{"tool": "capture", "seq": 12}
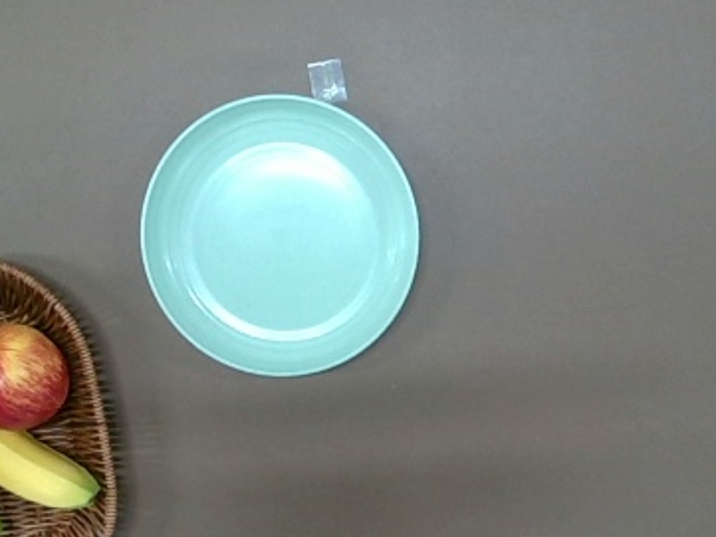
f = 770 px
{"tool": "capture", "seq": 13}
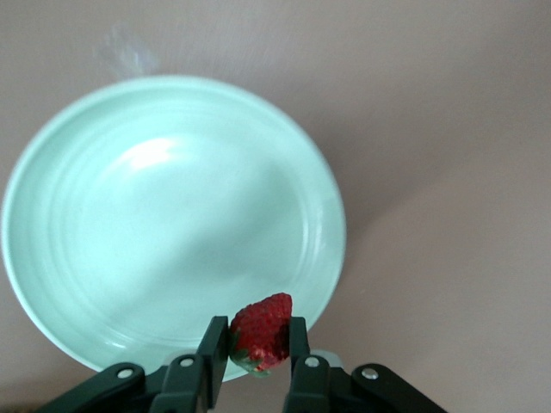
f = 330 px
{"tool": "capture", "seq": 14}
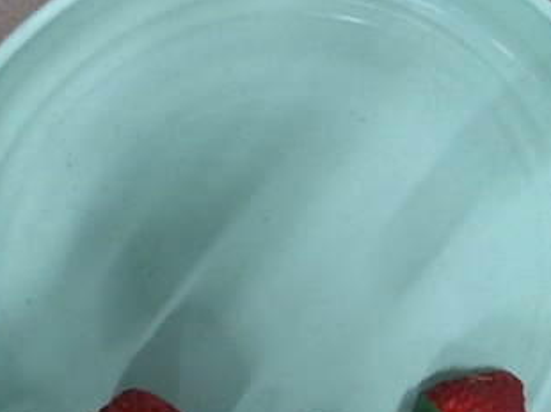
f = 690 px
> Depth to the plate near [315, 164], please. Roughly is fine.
18 cm
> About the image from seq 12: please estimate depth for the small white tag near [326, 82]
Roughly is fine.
55 cm
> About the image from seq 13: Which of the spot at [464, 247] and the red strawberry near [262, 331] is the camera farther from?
the spot at [464, 247]
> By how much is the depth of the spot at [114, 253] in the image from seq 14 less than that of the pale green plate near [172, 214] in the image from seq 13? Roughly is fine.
4 cm
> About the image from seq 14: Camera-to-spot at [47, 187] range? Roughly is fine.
16 cm
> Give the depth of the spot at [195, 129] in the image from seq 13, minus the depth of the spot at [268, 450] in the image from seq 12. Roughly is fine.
-38 cm
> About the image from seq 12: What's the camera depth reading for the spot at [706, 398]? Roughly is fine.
56 cm
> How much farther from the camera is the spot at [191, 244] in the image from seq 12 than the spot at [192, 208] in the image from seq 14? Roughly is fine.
38 cm
